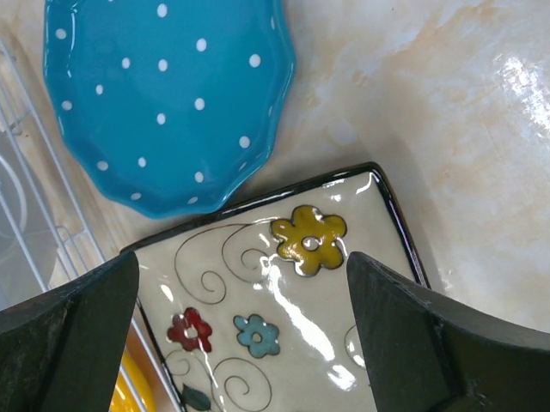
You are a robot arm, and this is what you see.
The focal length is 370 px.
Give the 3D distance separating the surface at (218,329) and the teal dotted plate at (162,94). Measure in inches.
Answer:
about 6.9 inches
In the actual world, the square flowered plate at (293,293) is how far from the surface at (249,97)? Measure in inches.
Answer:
about 5.0 inches
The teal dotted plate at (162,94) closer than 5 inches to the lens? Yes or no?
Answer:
no
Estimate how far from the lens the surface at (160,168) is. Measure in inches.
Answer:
about 10.4 inches
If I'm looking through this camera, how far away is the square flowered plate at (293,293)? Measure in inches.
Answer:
about 9.6 inches
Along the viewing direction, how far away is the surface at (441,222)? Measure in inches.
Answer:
about 8.2 inches
